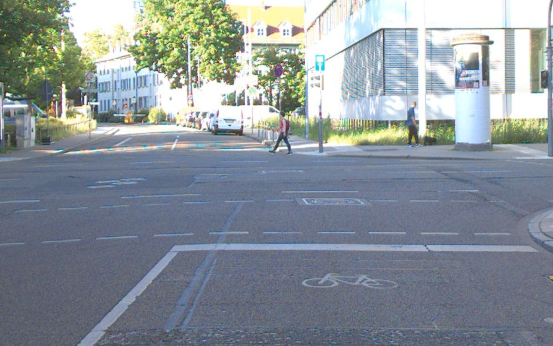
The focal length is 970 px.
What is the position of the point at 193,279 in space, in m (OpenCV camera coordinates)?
(-0.77, 0.95, 9.23)

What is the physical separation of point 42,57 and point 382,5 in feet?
62.8

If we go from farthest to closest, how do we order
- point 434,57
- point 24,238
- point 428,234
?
point 434,57, point 24,238, point 428,234

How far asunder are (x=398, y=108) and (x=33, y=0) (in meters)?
17.5

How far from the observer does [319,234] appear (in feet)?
40.7

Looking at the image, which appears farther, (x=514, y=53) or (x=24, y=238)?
(x=514, y=53)

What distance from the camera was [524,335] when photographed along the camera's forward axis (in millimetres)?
6906

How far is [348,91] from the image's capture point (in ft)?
202

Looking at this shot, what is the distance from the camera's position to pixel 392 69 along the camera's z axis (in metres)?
46.7

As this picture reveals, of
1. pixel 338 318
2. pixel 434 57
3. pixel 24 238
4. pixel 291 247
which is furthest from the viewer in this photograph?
pixel 434 57

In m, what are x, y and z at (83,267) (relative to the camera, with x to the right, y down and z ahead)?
(-2.02, 0.93, 10.43)

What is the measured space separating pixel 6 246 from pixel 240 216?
11.5 feet

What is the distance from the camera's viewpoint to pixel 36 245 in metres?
12.5

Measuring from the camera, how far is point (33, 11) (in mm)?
45113

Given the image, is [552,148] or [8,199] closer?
[8,199]

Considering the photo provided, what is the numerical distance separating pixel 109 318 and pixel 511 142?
33.5m

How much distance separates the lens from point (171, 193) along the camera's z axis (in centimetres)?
1898

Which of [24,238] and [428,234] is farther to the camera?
[24,238]

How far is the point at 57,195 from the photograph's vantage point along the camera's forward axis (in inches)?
761

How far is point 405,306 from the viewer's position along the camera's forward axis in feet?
25.7

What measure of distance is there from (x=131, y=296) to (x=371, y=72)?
43375 millimetres

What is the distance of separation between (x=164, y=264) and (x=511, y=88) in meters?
39.3

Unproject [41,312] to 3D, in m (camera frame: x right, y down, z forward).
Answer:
(-1.87, 1.06, 8.00)
